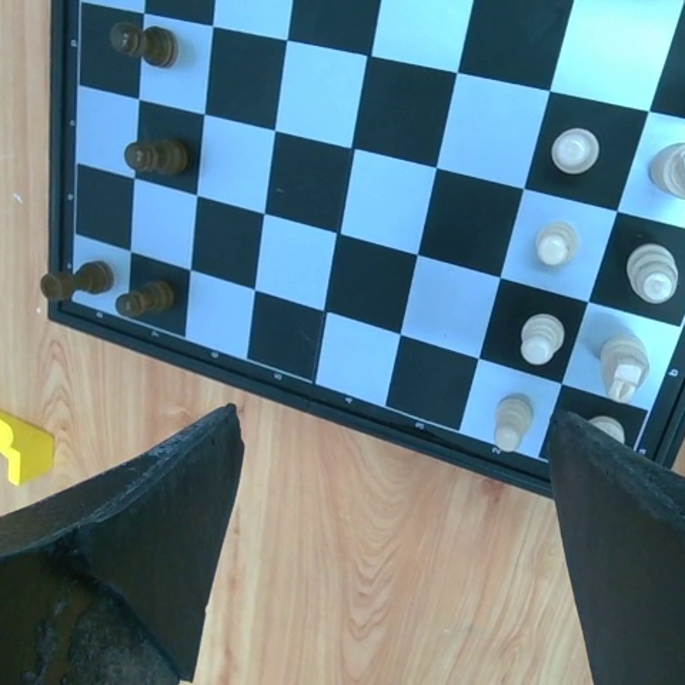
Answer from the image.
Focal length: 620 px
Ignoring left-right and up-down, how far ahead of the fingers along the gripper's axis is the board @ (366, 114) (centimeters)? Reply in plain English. The board lies ahead of the gripper tips, along the gripper axis, by 14.7 centimetres.
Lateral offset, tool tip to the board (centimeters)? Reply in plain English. I need to move sideways to line up with the board, and the move is 1.3 centimetres left.
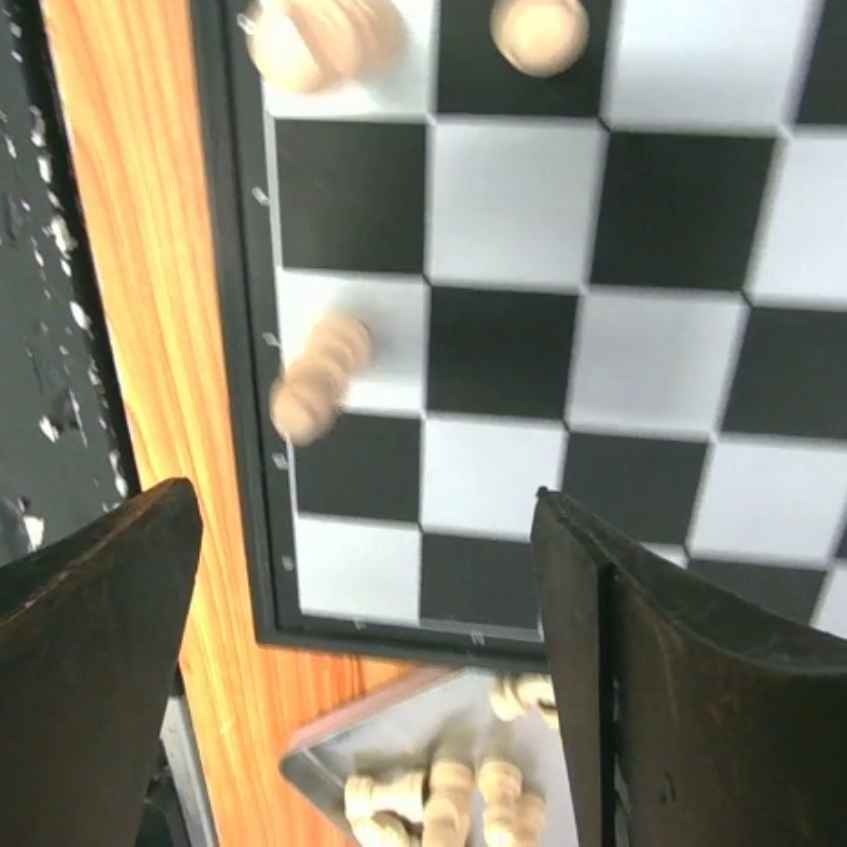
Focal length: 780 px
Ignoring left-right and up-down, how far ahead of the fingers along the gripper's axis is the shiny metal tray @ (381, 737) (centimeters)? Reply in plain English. The shiny metal tray lies ahead of the gripper tips, along the gripper axis, by 0.8 centimetres.
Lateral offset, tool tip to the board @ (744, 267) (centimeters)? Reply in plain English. I need to move sideways to line up with the board @ (744, 267), and the move is 8.2 centimetres right.
